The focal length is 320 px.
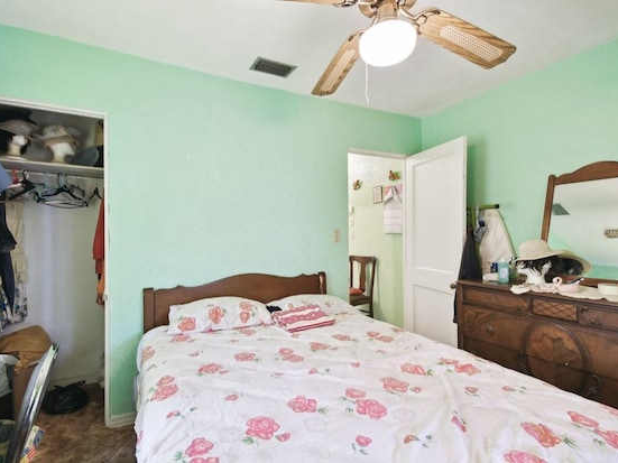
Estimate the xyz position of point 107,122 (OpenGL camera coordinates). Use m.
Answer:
(-1.36, 0.73, -2.10)

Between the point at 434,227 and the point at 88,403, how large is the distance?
3.20 m

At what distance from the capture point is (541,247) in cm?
224

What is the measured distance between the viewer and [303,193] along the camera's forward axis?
280cm

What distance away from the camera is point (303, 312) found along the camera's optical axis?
7.48 ft

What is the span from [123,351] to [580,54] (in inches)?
146

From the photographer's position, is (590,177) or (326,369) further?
(590,177)

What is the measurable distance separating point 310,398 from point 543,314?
167 cm

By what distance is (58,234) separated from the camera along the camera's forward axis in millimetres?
2646

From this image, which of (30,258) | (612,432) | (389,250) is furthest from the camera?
(389,250)

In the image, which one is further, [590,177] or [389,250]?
[389,250]

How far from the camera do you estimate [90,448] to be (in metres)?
1.86

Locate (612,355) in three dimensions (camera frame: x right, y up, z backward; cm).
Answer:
(162, -67, -174)

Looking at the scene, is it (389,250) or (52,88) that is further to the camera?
(389,250)

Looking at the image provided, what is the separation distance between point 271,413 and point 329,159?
2.24 meters

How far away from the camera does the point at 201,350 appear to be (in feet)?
5.60

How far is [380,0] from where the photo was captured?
1279 millimetres

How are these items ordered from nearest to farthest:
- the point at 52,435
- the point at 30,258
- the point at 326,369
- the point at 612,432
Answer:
1. the point at 612,432
2. the point at 326,369
3. the point at 52,435
4. the point at 30,258

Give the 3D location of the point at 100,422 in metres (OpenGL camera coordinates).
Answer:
(-1.42, -1.30, -2.13)

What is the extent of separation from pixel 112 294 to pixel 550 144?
330 centimetres

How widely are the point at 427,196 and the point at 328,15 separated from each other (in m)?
1.87

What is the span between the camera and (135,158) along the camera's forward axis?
85.5 inches

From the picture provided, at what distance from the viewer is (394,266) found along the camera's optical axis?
3945 mm
